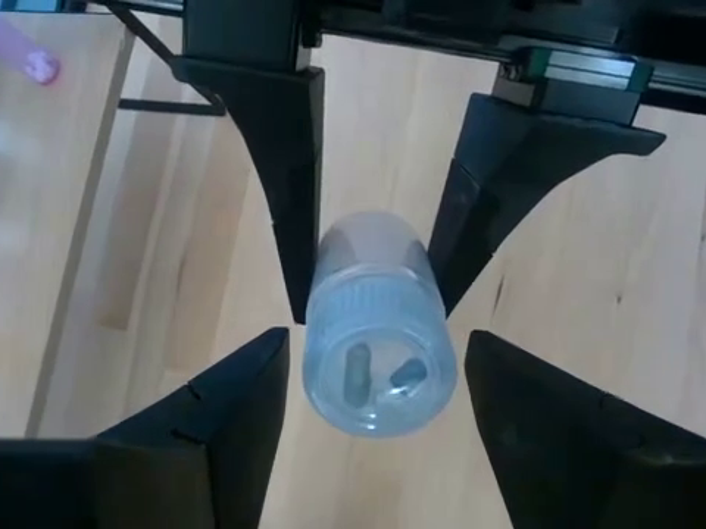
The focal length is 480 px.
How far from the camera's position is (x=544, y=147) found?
0.112 m

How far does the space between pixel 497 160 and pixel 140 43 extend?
0.506 m

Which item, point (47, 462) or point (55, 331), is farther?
point (55, 331)

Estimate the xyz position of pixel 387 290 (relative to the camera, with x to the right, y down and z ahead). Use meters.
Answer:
(0.008, 0.006, 0.108)

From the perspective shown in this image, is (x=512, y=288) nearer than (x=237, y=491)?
No

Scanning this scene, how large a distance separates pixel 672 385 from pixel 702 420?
0.099 feet

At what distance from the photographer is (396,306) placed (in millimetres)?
103

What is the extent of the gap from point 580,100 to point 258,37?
7.3 centimetres

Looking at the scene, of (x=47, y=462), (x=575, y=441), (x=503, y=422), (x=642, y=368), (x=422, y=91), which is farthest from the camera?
(x=422, y=91)

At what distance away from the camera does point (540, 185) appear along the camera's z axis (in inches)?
4.72

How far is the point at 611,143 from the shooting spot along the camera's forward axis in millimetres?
107

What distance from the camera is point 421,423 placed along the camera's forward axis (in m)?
0.107

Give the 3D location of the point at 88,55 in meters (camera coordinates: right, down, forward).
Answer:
(-0.184, -0.146, 0.325)

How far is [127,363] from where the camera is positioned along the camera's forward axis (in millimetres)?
446

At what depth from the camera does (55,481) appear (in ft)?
0.113

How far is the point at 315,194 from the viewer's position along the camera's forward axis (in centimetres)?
12.4

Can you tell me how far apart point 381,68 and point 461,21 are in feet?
1.177
